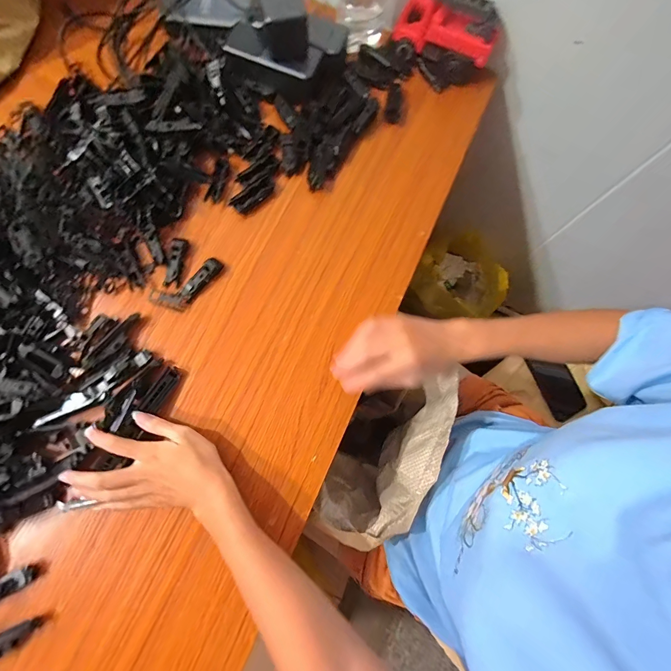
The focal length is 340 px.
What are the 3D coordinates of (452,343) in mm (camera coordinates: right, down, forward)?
(132, 9, 384)

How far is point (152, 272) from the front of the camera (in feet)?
1.42

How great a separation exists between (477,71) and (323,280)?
390 mm

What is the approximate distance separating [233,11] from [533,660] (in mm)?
777

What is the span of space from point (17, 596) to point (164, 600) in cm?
14.4

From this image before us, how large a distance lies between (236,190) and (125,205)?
13.7 cm

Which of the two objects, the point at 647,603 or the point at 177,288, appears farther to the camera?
the point at 177,288

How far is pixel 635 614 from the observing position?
177 millimetres

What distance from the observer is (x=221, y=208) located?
1.495 ft

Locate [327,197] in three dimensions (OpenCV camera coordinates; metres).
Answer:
(-0.011, -0.195, 0.484)

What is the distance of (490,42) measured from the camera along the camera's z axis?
0.48m

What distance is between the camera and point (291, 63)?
0.48m

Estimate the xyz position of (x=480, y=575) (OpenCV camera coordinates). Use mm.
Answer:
(112, 185, 263)

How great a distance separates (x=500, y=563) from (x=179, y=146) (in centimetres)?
56.4

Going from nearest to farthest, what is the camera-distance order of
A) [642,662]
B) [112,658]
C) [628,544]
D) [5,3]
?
[642,662], [628,544], [112,658], [5,3]

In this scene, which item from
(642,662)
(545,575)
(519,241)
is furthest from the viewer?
(519,241)

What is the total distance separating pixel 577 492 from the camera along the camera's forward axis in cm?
24.7

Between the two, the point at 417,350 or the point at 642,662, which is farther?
the point at 417,350

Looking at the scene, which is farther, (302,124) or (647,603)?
(302,124)

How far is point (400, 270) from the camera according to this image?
0.46 metres

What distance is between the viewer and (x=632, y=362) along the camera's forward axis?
0.32m

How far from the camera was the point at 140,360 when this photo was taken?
40.3 cm

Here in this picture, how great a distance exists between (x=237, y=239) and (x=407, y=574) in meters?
0.48
